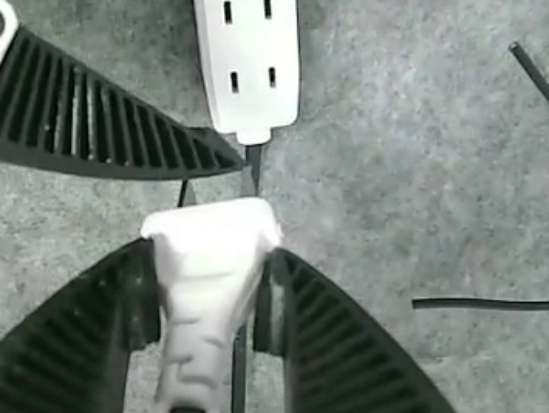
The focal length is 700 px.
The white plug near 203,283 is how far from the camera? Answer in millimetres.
116
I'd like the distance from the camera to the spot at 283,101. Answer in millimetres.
217
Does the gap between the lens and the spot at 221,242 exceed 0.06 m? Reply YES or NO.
YES
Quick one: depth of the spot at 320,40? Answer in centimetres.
22.8
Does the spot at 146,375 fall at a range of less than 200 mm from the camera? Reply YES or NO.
NO
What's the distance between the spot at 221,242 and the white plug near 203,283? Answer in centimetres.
0.7
